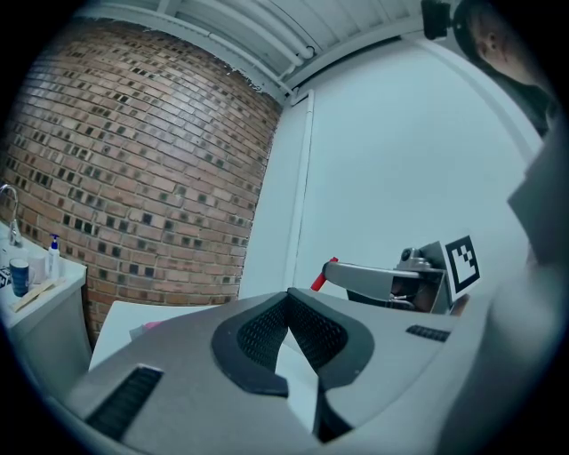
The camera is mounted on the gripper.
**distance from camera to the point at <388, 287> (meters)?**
About 0.109 m from the camera.

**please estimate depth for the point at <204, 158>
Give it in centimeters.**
Looks like 65.5 cm.

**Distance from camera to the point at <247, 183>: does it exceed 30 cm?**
Yes

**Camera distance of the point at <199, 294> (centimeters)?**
Roughly 61.4 cm from the viewpoint.

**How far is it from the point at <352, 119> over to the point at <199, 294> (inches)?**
Looks like 48.5 in.

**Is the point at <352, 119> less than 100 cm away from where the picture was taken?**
Yes

